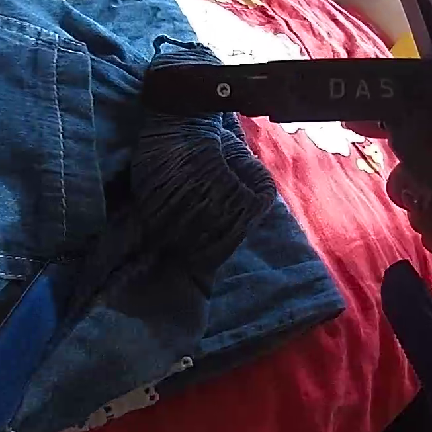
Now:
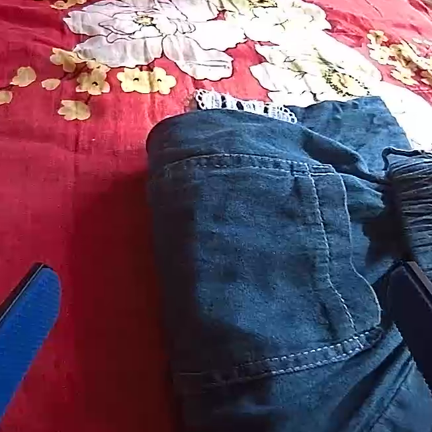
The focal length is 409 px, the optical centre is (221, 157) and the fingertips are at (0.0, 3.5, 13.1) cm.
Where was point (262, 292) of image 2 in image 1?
out of view
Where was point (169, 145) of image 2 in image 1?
out of view
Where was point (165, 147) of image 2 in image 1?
out of view
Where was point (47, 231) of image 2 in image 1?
out of view
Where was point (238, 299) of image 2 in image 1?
out of view
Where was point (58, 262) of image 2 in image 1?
out of view
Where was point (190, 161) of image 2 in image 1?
out of view
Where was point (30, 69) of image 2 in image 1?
out of view
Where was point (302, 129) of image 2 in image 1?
[63, 4]
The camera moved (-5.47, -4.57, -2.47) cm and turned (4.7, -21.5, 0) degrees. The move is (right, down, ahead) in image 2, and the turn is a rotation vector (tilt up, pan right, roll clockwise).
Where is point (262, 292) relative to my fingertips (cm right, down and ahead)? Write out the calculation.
In image 1: out of view, so can't triangulate
Depth by eye ≈ 14.5 cm
Right of the camera ≈ 1.5 cm
Down from the camera ≈ 5.0 cm
Offset = (right, down, depth) - fingertips = (1.5, 5.0, 14.5) - (0.0, 3.5, 13.1) = (1.5, 1.5, 1.4) cm
Between the fingers? no
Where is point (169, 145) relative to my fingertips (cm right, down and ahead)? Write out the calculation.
In image 1: out of view, so can't triangulate
Depth by eye ≈ 19.8 cm
Right of the camera = (x - centre x) * depth / focal length = (169 - 221) * 19.8 / 409 = -2.5 cm
Down from the camera = (y - centre y) * depth / focal length = (145 - 157) * 19.8 / 409 = -0.6 cm
Offset = (right, down, depth) - fingertips = (-2.5, -0.6, 19.8) - (0.0, 3.5, 13.1) = (-2.5, -4.1, 6.7) cm
Between the fingers? no
